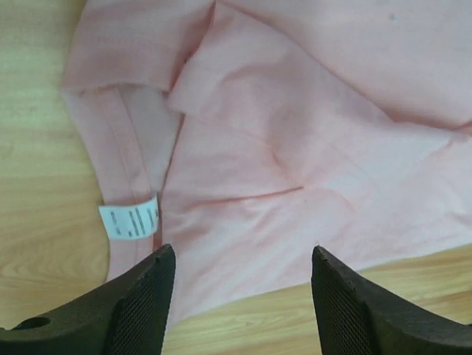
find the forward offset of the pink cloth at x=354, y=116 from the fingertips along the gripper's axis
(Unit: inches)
4.8 inches.
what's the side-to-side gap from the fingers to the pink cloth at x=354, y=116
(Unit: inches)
2.9 inches to the right.
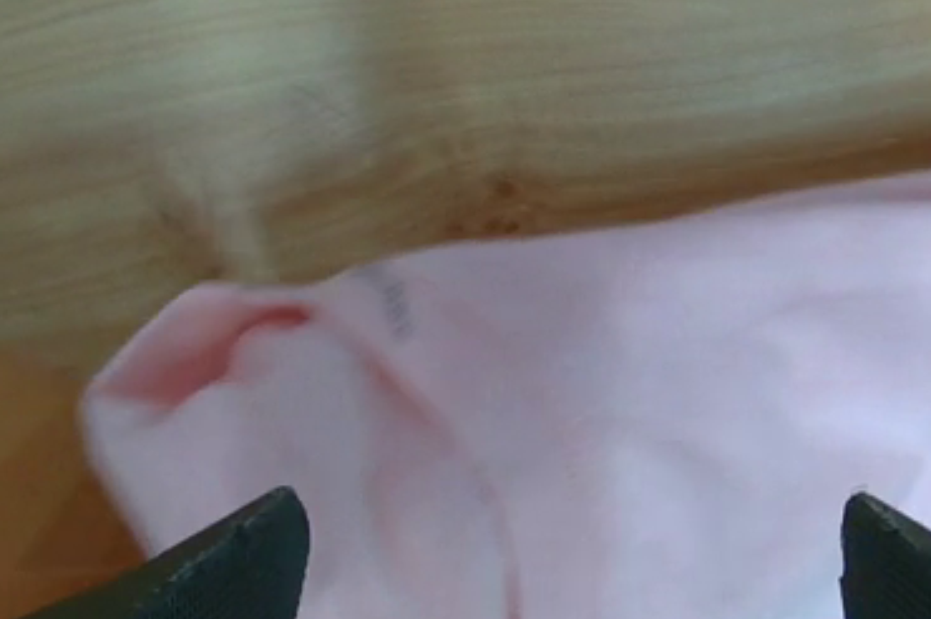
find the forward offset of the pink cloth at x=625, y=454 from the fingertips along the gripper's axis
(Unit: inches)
3.5 inches.
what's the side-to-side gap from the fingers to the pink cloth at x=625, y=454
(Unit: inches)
0.6 inches to the right.
